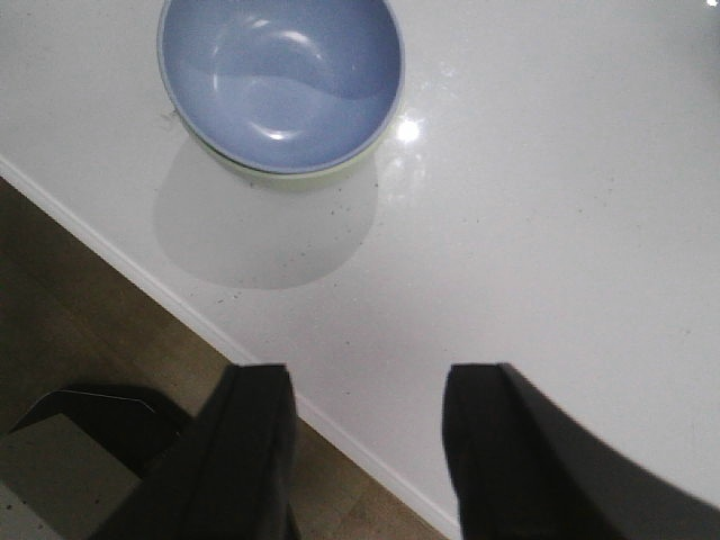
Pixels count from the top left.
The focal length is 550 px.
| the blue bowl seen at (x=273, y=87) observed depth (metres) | 0.366 |
